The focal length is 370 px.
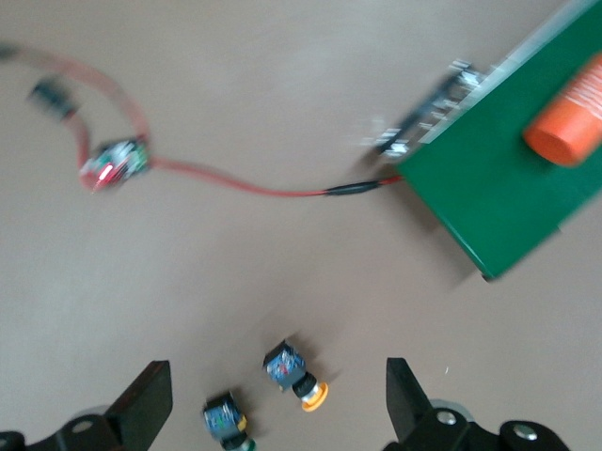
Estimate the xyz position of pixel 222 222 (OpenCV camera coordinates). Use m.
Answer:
(-0.090, -0.008, 0.401)

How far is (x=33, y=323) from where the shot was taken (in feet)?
1.369

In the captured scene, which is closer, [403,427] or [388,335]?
[403,427]

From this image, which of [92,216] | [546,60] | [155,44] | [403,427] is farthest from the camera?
[92,216]

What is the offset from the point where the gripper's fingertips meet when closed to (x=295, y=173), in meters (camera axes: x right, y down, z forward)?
(0.002, -0.123, 0.229)

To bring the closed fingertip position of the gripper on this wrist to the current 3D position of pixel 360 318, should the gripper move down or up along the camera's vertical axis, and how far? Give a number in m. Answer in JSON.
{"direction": "down", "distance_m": 0.043}

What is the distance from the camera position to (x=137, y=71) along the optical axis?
367mm

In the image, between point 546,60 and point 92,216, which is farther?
point 92,216

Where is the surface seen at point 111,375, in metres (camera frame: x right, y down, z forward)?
(-0.231, 0.175, 0.434)

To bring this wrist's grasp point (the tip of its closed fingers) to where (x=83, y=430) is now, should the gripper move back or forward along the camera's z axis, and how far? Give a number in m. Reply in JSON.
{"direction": "back", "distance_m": 0.064}

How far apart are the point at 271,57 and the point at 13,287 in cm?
38.2

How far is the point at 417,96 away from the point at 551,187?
0.514ft

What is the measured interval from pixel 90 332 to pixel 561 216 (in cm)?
51.3

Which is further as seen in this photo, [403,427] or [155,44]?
[155,44]

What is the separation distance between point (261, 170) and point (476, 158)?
212mm

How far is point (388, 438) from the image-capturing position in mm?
464

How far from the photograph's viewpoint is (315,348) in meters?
0.437

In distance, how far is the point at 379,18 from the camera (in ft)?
1.196

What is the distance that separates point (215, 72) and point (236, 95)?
0.098ft

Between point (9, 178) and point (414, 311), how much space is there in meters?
0.470

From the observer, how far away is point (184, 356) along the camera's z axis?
433 mm

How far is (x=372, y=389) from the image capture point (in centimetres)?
45.0

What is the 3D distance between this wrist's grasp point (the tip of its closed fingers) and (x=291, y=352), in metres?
0.266

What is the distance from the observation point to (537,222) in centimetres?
33.9

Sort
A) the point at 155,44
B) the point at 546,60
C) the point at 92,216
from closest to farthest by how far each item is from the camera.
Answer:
1. the point at 546,60
2. the point at 155,44
3. the point at 92,216

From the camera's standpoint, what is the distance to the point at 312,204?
1.314 ft

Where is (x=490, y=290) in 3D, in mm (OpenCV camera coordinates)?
(221, 72, 428)
